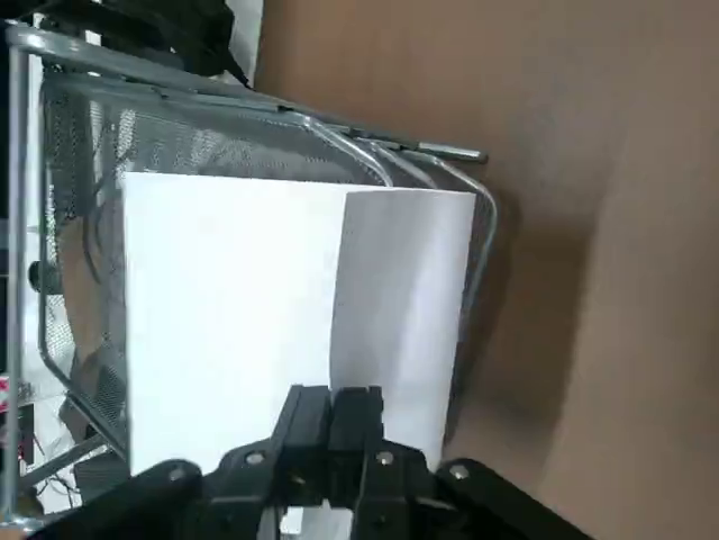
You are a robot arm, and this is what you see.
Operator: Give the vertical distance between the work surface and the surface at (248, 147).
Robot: About 16.2 centimeters.
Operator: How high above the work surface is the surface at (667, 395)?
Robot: About 0.0 centimeters.
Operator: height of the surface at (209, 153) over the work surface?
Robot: About 16.3 centimeters.
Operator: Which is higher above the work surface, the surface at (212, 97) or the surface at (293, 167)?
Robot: The surface at (212, 97).
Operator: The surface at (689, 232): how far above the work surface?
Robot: About 0.0 centimeters.
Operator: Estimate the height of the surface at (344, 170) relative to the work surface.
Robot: About 15.7 centimeters.
